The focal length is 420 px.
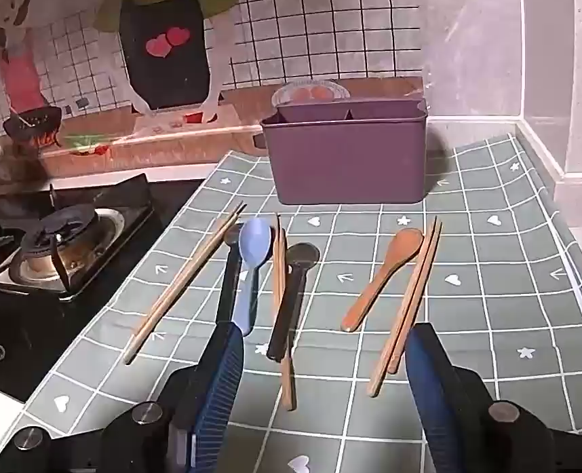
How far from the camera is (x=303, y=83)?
1.925 feet

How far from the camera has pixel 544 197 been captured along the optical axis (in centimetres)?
38.9

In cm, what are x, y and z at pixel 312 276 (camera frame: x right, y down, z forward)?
(2.0, 3.7, 38.9)

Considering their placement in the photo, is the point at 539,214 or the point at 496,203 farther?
the point at 496,203

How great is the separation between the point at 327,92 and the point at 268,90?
0.09m

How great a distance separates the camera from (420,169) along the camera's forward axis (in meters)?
0.45

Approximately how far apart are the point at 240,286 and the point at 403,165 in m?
0.22

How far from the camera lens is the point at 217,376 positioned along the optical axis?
0.10 meters

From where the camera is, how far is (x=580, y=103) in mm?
324

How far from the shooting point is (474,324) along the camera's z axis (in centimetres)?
29.9

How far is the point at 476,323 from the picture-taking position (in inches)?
11.77

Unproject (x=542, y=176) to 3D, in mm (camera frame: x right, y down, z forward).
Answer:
(284, -67, 409)

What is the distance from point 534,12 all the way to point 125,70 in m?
0.64

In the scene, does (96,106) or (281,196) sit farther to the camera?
(96,106)

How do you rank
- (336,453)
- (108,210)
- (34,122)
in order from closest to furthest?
(336,453)
(108,210)
(34,122)

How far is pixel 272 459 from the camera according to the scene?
234 mm

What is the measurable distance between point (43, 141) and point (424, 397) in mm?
923

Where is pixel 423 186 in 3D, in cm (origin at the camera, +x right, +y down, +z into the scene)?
(15.5, -5.8, 47.0)

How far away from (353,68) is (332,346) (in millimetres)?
411

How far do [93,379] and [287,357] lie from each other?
166mm

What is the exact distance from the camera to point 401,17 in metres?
0.50

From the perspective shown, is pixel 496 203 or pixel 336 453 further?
pixel 496 203

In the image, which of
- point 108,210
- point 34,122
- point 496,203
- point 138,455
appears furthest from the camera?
point 34,122
